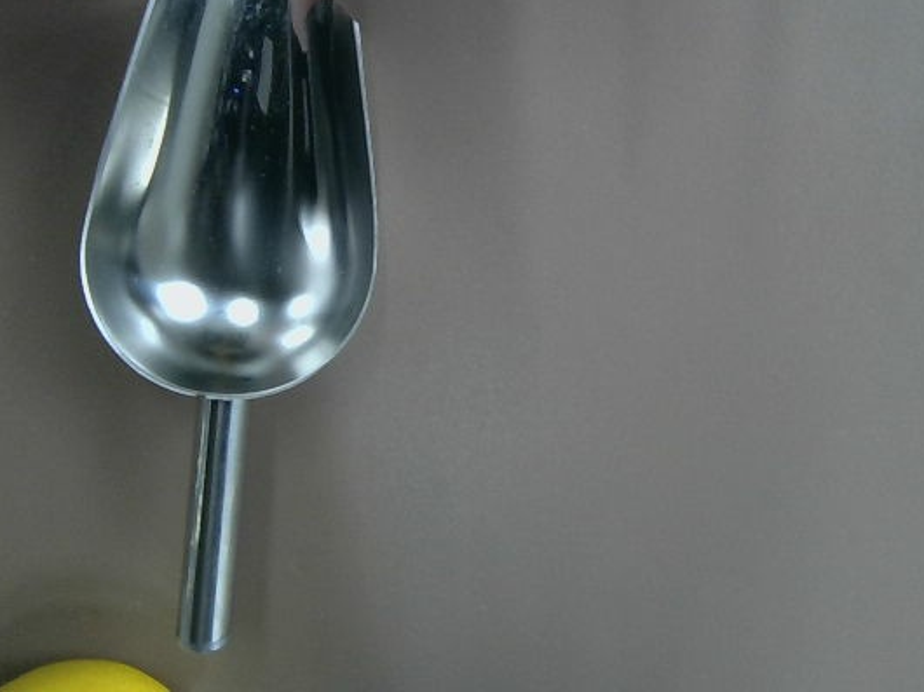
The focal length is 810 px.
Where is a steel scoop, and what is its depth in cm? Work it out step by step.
Position in the image: (231, 229)
Endpoints: (83, 276), (345, 341)
Apparent span = √((345 - 83)² + (341 - 276)²) = 270 px
Physical span ≈ 8.9 cm
Distance = focal length × physical span / apparent span = 810 × 8.9 / 270 = 26.7 cm
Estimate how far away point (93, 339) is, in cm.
31.7
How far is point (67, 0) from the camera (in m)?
0.288
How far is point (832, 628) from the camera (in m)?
0.382
